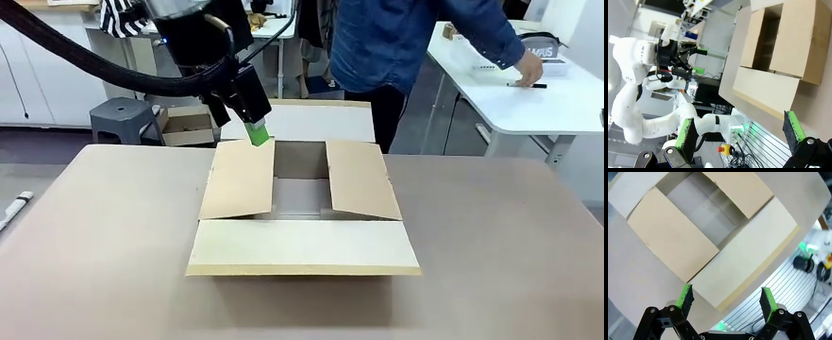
**Question:** What is the depth value of the box at <801, 36> in cm? Leave out the unit.
**Answer:** 41.0

**Question:** What distance is pixel <809, 99> from the camera at in cm? Leave out the unit.
**Answer:** 47.2

**Question:** From the camera's point of view, which is nearer: pixel <633, 52> or pixel <613, 66>?
**Answer:** pixel <633, 52>

**Question:** Depth-wise, which is further back, pixel <649, 50> or pixel <724, 8>?
**Answer:** pixel <724, 8>

